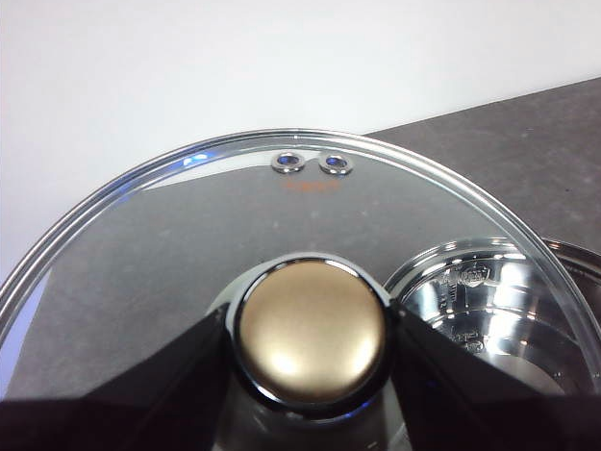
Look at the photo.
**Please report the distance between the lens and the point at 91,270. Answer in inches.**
25.3

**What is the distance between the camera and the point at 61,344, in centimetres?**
57.6

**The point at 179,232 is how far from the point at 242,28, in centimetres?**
34.1

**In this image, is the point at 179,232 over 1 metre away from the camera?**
no

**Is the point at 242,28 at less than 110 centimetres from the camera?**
yes

